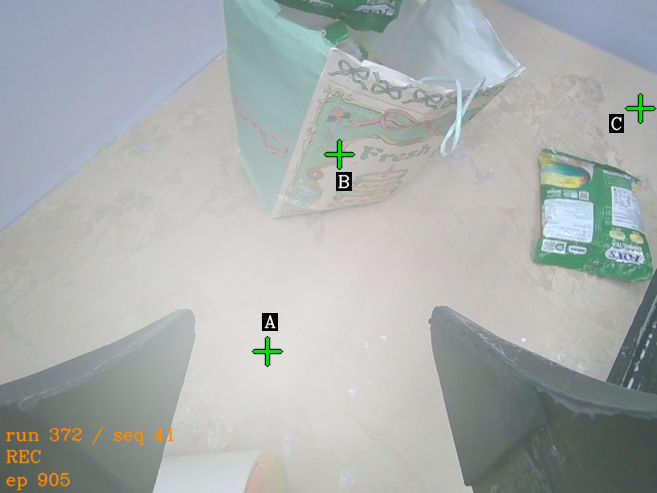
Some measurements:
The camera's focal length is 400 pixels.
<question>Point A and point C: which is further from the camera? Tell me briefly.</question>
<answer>Point C.</answer>
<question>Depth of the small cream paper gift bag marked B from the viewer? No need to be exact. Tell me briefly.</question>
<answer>About 0.40m.</answer>
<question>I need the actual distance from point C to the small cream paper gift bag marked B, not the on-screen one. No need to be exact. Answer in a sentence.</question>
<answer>My estimate is 0.53m.</answer>
